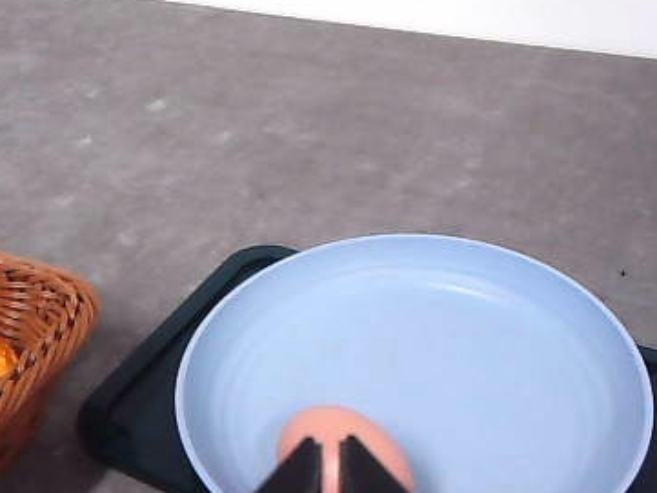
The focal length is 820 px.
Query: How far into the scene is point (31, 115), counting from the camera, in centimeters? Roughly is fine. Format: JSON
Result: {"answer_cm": 65}
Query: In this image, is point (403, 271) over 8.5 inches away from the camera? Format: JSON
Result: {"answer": true}
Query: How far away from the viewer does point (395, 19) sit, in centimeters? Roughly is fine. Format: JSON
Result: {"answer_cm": 76}
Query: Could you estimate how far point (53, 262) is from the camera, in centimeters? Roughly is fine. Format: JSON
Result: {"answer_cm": 49}
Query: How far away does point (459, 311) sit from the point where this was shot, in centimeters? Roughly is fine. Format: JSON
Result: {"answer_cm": 41}
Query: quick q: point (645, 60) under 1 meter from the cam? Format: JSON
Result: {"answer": true}
